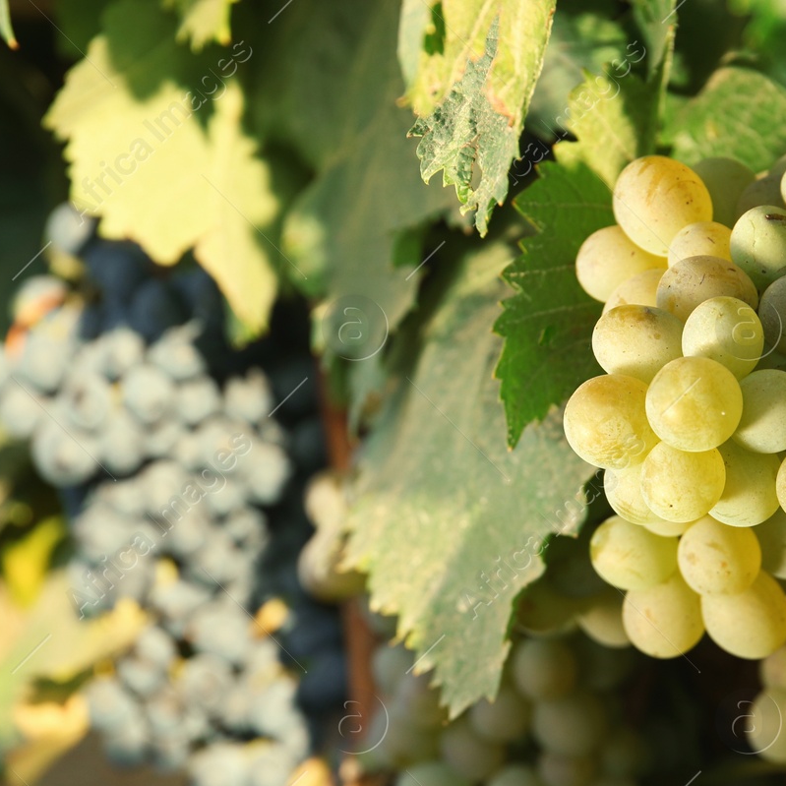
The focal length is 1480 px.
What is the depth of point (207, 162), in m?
0.424
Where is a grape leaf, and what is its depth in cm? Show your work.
Location: (457, 493)
Edge pixels: (449, 705), (477, 252)
Size in pixels = √((477 − 449)² + (705 − 252)²) = 454 px
Real size ≈ 10.3 cm
Depth = focal length × real size ÷ size in pixels = 1480 × 10.3 ÷ 454 = 33.6 cm
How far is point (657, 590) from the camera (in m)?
0.287
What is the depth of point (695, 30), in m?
0.326
